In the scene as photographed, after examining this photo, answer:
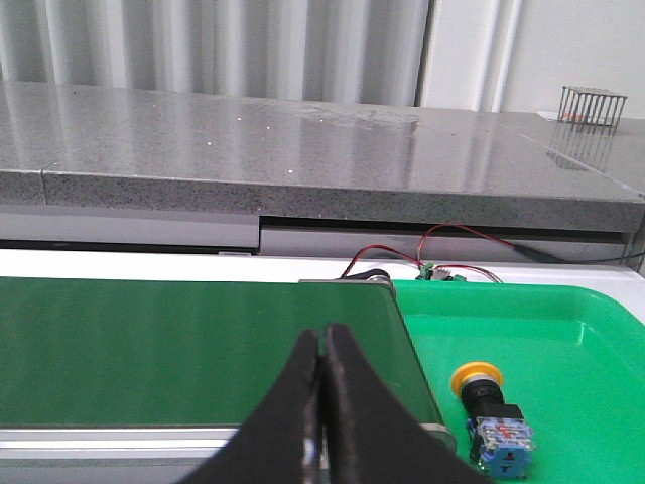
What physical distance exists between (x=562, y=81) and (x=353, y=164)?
0.758 meters

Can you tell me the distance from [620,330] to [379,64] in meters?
0.796

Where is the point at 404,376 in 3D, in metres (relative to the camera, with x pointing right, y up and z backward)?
(0.052, -0.090, -0.305)

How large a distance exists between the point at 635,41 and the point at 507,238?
2.662 ft

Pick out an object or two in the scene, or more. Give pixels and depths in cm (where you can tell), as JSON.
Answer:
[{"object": "small wire cage", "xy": [594, 106]}, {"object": "button", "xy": [489, 408], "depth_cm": 33.8}, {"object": "bright green plastic tray", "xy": [564, 334], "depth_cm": 47.6}]

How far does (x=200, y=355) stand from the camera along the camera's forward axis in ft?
1.014

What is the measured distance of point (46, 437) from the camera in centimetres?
25.0

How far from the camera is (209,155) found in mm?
630

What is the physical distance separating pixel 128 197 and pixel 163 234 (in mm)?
58

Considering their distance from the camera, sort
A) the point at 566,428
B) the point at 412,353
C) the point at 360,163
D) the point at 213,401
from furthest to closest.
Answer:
the point at 360,163
the point at 566,428
the point at 412,353
the point at 213,401

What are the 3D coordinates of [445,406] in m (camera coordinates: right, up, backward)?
(0.097, -0.135, -0.381)

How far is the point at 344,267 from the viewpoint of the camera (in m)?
0.573

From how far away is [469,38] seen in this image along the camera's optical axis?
1075 mm

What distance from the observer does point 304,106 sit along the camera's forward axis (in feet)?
3.400

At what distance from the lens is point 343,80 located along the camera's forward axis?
1.098 m

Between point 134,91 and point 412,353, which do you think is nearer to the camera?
point 412,353

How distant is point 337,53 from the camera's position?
108.5cm

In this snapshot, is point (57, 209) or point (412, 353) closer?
point (412, 353)
